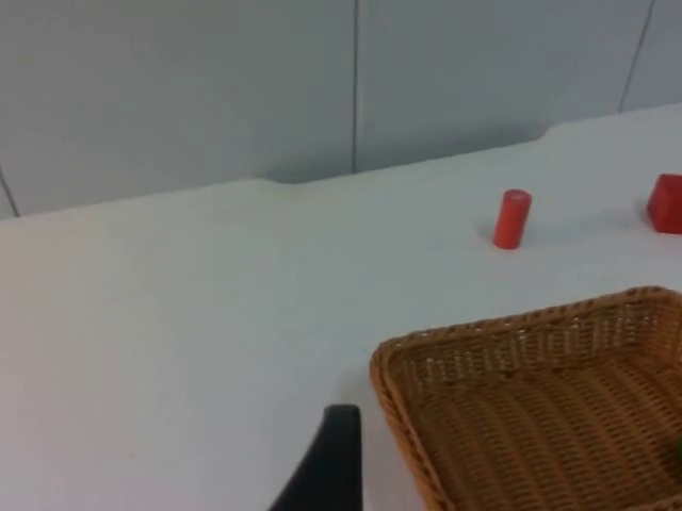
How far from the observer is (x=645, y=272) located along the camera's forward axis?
69.8 centimetres

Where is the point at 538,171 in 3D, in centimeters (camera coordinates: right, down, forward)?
(25.1, -12.4, 85.2)

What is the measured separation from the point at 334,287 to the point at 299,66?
0.27 meters

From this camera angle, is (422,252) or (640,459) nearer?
(640,459)

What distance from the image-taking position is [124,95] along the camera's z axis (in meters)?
0.71

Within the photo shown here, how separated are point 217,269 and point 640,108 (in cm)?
68.7

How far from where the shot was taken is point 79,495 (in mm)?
486

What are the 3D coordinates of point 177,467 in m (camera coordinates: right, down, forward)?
(-0.129, 0.154, 0.505)

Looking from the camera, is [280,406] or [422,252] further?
[422,252]

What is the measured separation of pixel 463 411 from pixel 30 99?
53.5 cm

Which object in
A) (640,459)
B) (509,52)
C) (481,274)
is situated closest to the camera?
(640,459)

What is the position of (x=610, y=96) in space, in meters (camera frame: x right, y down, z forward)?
(0.379, -0.245, 0.945)

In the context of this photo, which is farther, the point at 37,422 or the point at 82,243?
the point at 82,243

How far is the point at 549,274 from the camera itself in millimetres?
692

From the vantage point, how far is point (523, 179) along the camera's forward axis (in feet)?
2.75

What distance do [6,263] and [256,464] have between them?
37.3 centimetres

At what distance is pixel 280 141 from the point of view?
0.81 metres

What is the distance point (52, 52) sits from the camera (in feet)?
2.17

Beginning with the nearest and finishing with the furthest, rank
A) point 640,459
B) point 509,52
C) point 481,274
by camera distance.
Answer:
point 640,459 < point 481,274 < point 509,52

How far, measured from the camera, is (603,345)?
57.9 centimetres

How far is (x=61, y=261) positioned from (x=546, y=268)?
1.682 feet

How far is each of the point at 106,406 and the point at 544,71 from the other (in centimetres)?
68.1

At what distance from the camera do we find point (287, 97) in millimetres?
773
